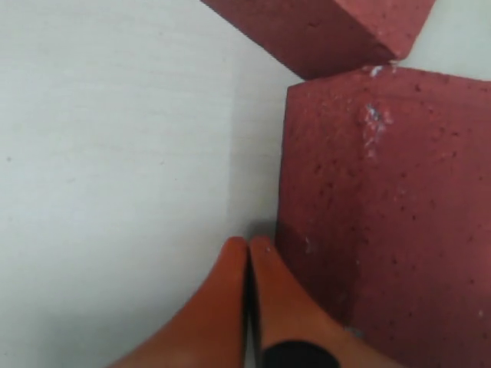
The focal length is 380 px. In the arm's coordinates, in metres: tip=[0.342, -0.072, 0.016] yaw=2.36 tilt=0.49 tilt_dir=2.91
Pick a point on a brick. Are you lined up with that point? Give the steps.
Brick: at (384, 235)
Spot straight below the gripper: (221, 244)
Error right in the image ≈ 0.023 m
Error up in the image ≈ 0.017 m
Image right, in the arm's axes = (cos(yaw), sin(yaw)) = (cos(2.36), sin(2.36)) = (-0.710, 0.704)
Image up, in the arm's axes = (-sin(yaw), cos(yaw)) = (-0.704, -0.710)
Move = error right × image right + error up × image up = 0.023 × (-0.710, 0.704) + 0.017 × (-0.704, -0.710) = (-0.028, 0.004) m
Goal = tip + move = (0.342, -0.072) + (-0.028, 0.004) = (0.314, -0.068) m
Distance to move = √((-0.028)² + 0.004²) = 0.028 m
Lined up (within 0.02 m)? 0.028 ≥ 0.02, so no
